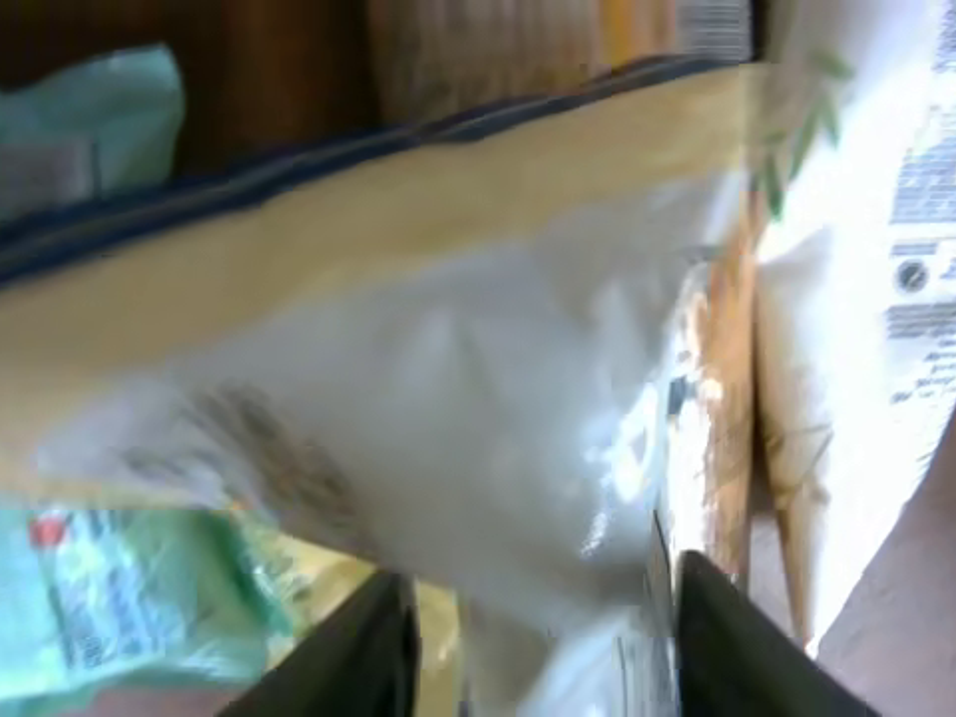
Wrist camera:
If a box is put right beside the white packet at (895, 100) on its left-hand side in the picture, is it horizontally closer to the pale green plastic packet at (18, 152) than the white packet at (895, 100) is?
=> yes
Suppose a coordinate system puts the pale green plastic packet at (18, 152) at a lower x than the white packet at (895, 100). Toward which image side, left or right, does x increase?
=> right
